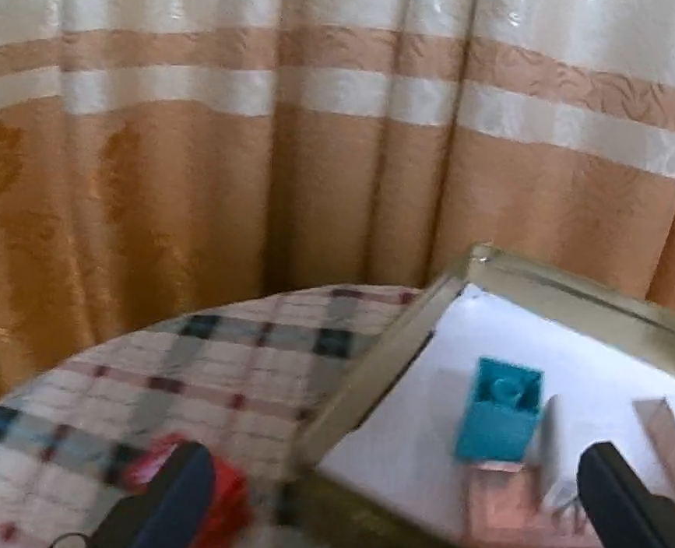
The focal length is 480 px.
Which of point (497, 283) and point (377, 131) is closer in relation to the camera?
point (497, 283)

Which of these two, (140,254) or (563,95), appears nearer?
(563,95)

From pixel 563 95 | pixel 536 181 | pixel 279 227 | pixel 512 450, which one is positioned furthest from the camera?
pixel 279 227

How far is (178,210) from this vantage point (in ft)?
1.49

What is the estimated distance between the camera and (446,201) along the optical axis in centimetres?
34.5

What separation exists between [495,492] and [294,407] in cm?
11.0

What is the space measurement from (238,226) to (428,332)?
184mm

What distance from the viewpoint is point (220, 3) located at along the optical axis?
1.017 feet

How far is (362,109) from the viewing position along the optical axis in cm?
33.4

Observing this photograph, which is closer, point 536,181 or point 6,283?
point 536,181

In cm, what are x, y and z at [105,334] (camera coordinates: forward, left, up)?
(41.5, 22.3, -5.3)

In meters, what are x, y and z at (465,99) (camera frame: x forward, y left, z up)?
(0.309, -0.086, 0.124)

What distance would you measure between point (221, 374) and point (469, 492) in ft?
0.47

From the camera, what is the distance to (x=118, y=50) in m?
0.32

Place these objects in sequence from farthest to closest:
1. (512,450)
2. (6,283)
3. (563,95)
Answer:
(6,283) → (563,95) → (512,450)

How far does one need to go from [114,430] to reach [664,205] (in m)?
0.38

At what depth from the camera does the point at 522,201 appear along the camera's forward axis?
33.9cm

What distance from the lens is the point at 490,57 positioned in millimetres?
286

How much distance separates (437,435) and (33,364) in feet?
1.73

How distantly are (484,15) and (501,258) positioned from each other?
17.0cm

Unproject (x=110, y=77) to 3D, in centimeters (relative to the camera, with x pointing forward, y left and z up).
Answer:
(32.2, 18.1, 15.6)

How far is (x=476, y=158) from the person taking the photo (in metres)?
0.32

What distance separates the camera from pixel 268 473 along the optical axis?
0.20 meters
